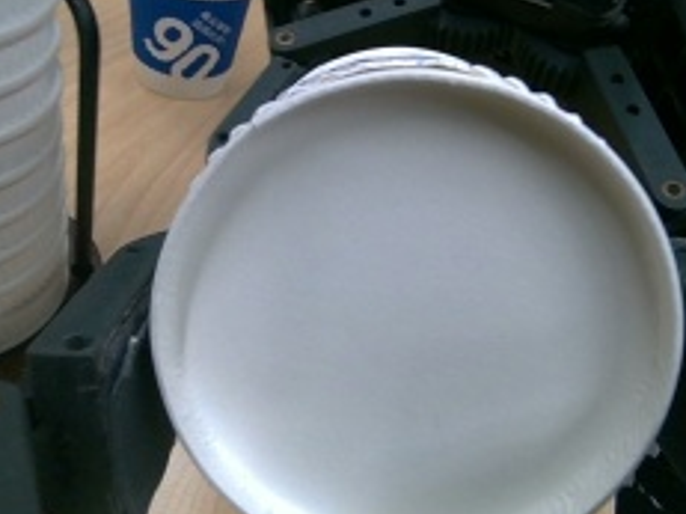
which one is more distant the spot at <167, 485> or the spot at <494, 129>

The spot at <167, 485>

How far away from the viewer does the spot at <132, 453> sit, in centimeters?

7.4 cm

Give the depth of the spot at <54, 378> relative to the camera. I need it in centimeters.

6.8 cm

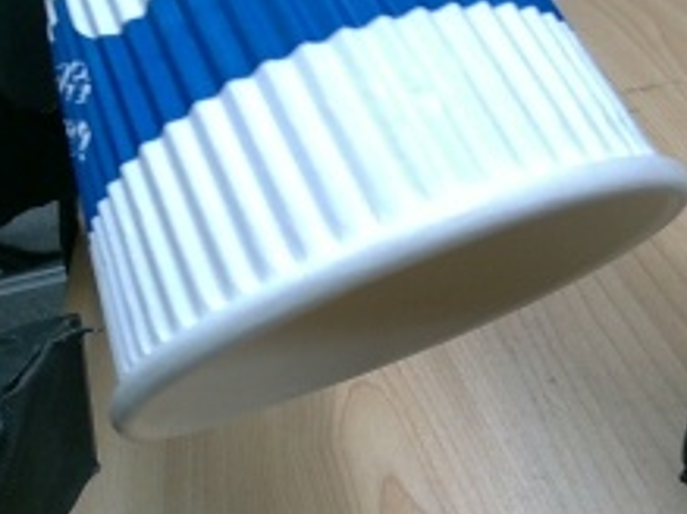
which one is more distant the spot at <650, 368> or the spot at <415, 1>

The spot at <650, 368>

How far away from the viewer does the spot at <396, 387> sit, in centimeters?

25.0 cm

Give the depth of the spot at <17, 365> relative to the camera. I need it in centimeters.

7.1 cm

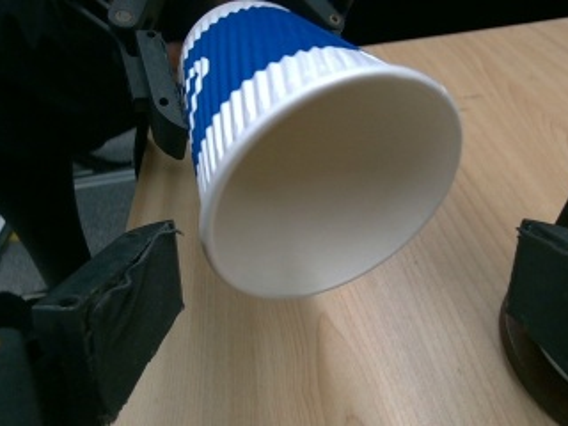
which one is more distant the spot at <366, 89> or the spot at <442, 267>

The spot at <442, 267>

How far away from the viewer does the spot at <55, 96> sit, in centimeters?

27.8 cm

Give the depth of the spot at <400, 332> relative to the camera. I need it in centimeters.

20.7 cm

